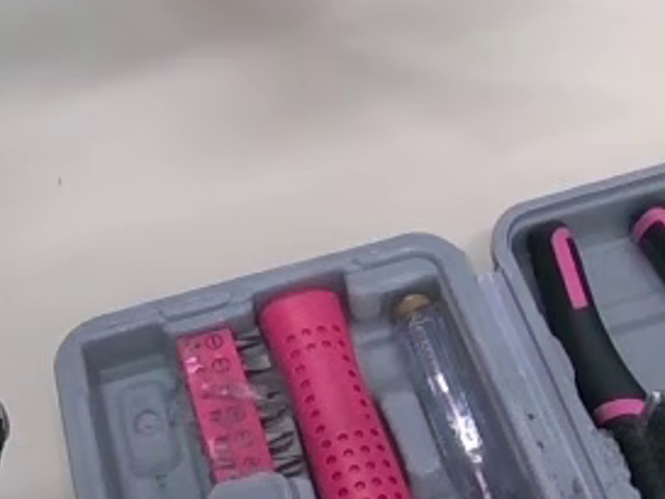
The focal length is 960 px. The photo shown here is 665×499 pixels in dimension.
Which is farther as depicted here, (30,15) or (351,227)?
(30,15)

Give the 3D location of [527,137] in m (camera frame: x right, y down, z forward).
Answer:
(0.062, -0.035, 0.314)

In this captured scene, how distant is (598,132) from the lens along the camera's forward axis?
31.5 centimetres

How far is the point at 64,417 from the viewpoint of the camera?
0.255 m

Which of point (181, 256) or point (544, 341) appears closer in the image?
point (544, 341)

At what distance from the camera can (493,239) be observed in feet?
0.901

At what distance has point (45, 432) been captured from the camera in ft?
0.869

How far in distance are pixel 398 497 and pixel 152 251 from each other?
0.112 meters

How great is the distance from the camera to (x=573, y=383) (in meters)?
0.254

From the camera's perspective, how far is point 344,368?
0.256 meters

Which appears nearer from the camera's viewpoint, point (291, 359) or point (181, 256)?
point (291, 359)

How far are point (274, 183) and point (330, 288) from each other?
0.049 meters

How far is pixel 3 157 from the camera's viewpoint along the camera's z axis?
320 mm

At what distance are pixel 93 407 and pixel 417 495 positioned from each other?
0.092 m

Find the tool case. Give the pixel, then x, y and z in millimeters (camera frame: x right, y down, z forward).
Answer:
(130, 478), at (-55, 62, 251)

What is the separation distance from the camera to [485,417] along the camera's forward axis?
0.818 ft

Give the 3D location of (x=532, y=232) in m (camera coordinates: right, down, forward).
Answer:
(0.056, -0.004, 0.278)

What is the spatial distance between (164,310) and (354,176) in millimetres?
78
